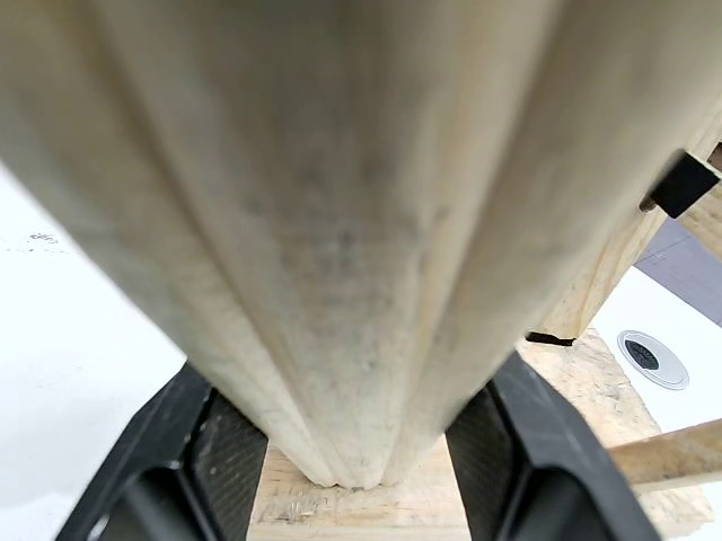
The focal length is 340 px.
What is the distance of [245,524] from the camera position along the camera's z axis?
0.072 m

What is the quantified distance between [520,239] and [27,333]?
231mm

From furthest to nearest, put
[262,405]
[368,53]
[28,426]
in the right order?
[28,426], [262,405], [368,53]

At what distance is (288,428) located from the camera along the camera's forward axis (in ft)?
0.226

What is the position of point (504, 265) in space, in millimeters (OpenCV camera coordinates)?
(17, -3, 41)

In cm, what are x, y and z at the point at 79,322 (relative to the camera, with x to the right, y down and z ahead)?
(-14.8, 1.7, 18.2)

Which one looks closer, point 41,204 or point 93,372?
point 41,204

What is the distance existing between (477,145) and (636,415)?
7.76 inches

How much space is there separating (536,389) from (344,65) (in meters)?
0.060

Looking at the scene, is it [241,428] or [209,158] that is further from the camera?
[241,428]

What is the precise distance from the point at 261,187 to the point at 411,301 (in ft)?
0.071

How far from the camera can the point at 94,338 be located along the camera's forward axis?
17.7 cm

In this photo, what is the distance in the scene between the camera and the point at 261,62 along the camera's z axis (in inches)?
1.05

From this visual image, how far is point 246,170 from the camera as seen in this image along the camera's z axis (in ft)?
0.103

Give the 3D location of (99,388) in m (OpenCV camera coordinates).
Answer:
(-0.122, 0.046, 0.161)

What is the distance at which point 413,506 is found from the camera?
108 mm

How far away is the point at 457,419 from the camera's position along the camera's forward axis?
7.2 centimetres

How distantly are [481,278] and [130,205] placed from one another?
0.128 ft

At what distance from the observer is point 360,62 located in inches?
1.04

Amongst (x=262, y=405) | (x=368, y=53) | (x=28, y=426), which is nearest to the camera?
(x=368, y=53)

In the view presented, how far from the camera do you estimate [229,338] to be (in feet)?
0.158

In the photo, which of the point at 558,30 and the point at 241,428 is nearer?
the point at 558,30

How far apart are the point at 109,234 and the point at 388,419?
0.052 meters
